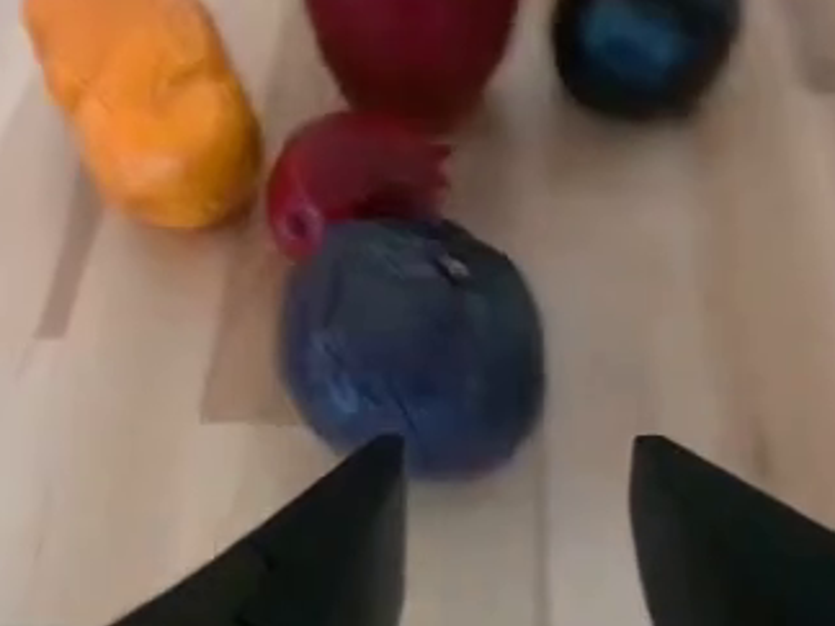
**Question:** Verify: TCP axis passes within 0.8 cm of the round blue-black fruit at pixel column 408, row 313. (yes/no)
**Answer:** no

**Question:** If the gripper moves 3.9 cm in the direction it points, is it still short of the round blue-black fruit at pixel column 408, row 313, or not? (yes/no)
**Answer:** yes

